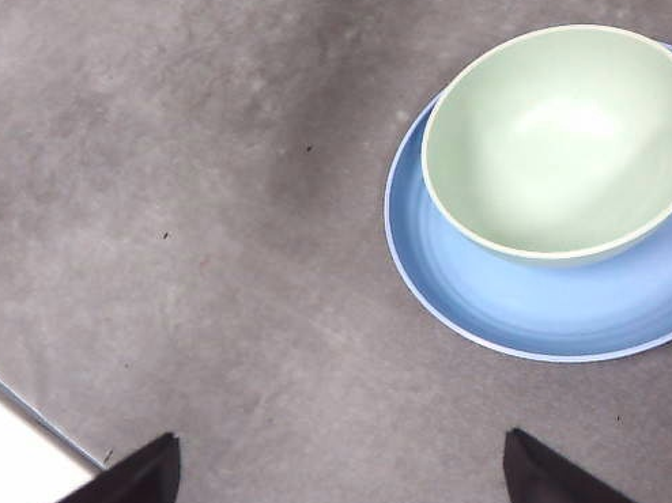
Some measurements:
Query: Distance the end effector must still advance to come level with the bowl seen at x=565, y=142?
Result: 27.4 centimetres.
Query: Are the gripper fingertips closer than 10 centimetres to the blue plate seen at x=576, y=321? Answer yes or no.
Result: No.
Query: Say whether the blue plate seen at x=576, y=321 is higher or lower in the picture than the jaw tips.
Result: Higher.
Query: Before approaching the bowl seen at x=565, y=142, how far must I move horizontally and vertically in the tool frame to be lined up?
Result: 13.4 centimetres right, 2.9 centimetres up.
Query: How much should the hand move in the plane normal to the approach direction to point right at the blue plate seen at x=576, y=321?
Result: 12.5 centimetres right, 5.6 centimetres down.
